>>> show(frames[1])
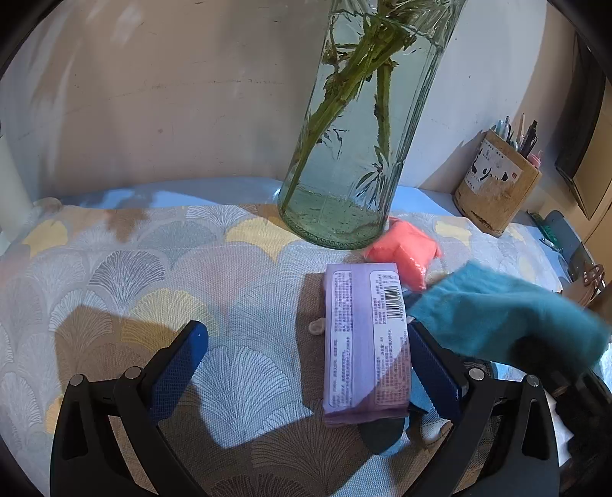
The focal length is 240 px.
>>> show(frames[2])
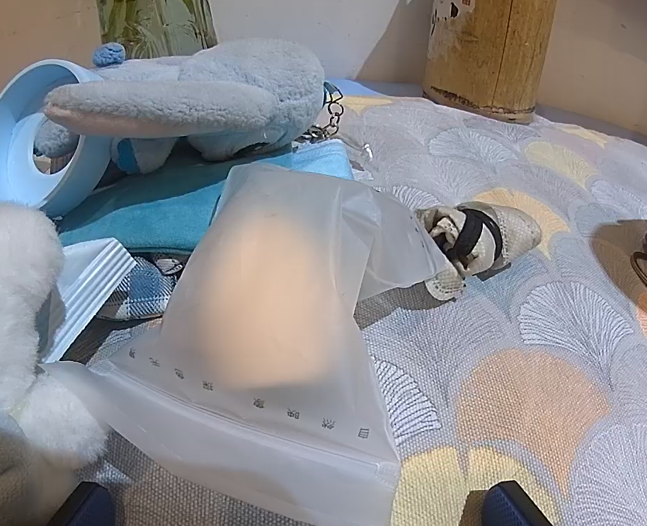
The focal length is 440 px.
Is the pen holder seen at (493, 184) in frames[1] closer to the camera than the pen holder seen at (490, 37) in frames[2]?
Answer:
yes
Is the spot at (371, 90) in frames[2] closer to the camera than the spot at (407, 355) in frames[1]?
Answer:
no
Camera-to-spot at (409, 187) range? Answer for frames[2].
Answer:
0.209 m
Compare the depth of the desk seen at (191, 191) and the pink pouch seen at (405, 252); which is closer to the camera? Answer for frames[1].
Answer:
the pink pouch
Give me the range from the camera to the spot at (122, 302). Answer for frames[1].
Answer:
0.103 m
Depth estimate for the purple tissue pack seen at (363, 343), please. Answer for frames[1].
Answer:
0.095 m
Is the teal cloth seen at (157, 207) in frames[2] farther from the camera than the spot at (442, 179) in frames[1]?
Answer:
no
